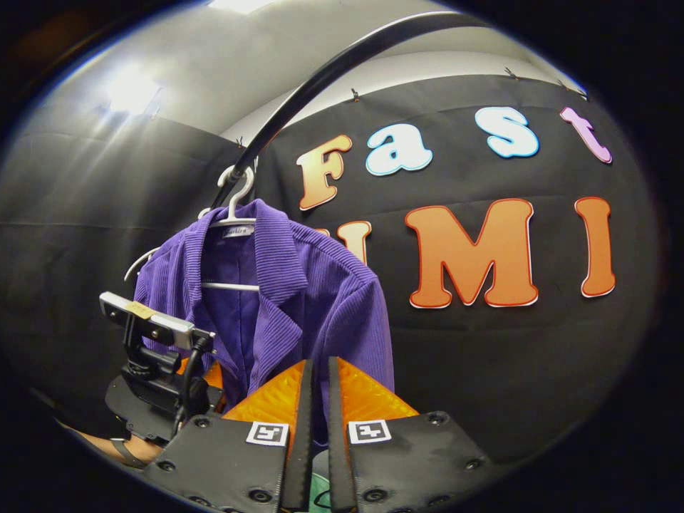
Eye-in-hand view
1. At what distance from the camera does the surface at 486,261 appear? A rough figure will do. Tell me briefly.
Looks like 52 cm.
2. depth of the surface at 140,181
A rough figure will do. Answer in a sentence.
The depth is 60 cm.
3. Identify the one closer to the camera: the surface at 413,288 or the surface at 360,236. Answer in a sentence.
The nearer one is the surface at 413,288.
